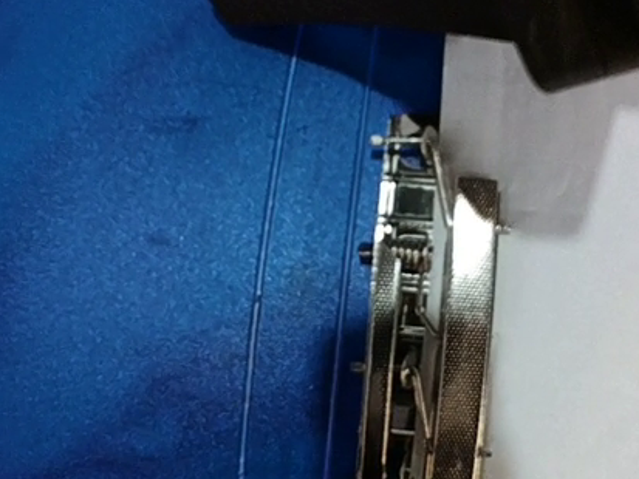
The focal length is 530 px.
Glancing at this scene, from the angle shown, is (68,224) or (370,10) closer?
(370,10)

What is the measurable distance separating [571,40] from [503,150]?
0.061 m

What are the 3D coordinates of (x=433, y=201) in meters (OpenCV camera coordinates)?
(0.024, -0.008, 0.109)

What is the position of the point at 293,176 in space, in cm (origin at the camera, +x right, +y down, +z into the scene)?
(-0.6, -1.4, 11.8)

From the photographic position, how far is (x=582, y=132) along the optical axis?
0.112m

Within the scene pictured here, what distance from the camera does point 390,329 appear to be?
10.5 centimetres

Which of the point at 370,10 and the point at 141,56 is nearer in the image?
the point at 370,10

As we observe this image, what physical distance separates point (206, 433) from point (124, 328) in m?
0.030

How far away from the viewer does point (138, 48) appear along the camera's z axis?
0.410ft

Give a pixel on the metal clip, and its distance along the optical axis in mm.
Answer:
(433, 326), 105 mm

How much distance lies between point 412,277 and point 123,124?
0.256 feet

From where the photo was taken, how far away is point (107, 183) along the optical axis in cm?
12.0

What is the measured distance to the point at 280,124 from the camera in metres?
0.120

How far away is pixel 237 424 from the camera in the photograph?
0.111 metres

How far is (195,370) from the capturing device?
113 mm

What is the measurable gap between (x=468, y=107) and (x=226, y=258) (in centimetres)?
6.5

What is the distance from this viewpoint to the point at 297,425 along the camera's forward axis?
111 millimetres
